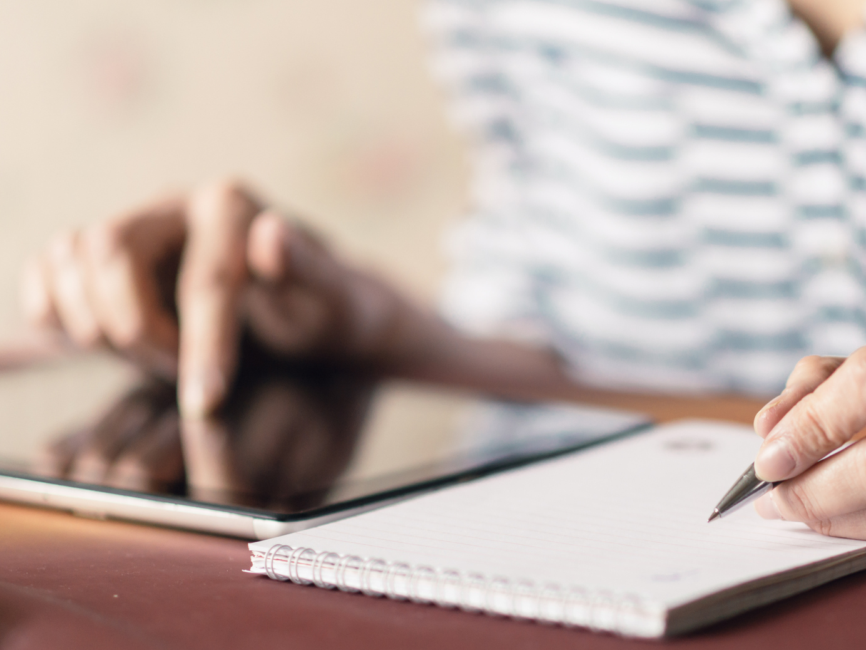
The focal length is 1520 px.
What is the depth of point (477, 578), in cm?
40.9
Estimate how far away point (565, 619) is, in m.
0.398
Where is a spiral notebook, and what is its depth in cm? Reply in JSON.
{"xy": [585, 542], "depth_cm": 44.4}
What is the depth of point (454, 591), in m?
0.410
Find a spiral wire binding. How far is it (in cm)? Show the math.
Position in the image: (458, 587)
Opposite edges: (251, 560), (657, 619)
Size in pixels = sqrt((657 - 251)**2 + (619 - 560)**2) = 410 px
Real size ~ 11.0 cm
Distance = focal length * real size / size in pixels = 1520 * 11.0 / 410 = 40.8 cm
